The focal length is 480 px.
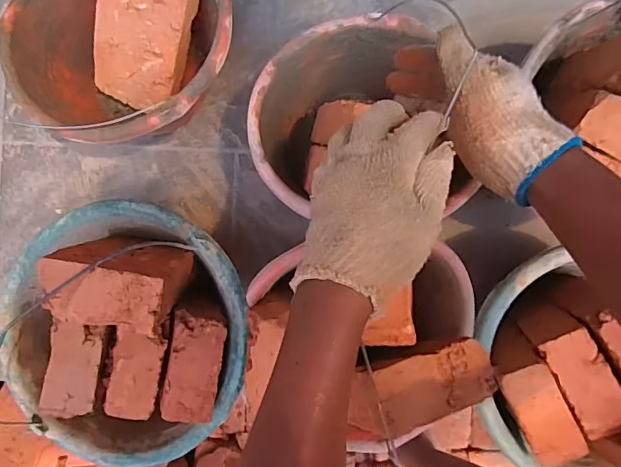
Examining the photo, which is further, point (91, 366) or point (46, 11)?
point (46, 11)

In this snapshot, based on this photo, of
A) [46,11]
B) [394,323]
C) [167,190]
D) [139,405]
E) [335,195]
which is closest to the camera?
[335,195]

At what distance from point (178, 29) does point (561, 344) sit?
513 millimetres

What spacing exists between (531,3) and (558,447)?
0.571 metres

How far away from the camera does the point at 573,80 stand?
55.6 cm

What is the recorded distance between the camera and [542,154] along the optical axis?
36.5 centimetres

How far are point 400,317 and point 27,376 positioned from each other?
39.2cm

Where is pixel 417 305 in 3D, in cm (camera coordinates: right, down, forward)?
(12.3, 8.4, 57.5)

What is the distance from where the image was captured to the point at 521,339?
0.541 m

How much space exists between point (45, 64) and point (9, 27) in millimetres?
57

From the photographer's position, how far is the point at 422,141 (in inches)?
13.53

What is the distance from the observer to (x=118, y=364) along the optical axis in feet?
1.442

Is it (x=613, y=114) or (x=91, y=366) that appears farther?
(x=613, y=114)

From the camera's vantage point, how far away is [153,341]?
0.447 m

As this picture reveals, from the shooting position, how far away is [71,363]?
418mm

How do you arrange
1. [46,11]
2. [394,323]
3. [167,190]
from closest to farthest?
[394,323] < [46,11] < [167,190]

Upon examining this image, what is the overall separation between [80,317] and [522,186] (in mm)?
365

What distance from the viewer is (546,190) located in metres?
0.367

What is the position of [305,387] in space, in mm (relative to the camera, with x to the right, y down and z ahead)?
(-5, 93, 292)

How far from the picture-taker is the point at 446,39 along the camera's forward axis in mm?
395

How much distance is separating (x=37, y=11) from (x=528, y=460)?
0.698 m

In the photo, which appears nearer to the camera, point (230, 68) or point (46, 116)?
point (46, 116)

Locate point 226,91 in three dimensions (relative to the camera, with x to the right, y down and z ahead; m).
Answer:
(-0.118, -0.197, 0.650)
